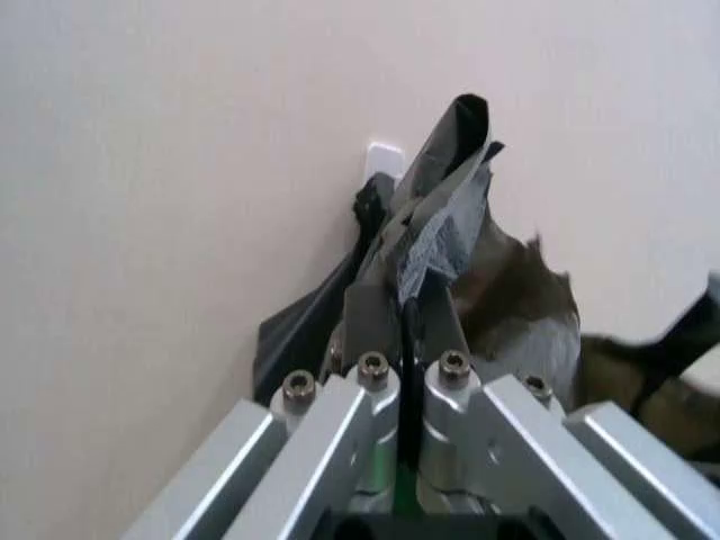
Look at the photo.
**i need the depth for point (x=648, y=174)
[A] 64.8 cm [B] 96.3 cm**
[A] 64.8 cm

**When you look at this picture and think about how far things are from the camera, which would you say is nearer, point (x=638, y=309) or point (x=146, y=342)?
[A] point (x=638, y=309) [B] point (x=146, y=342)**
[B] point (x=146, y=342)

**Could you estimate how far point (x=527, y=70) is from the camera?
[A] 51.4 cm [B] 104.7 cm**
[A] 51.4 cm

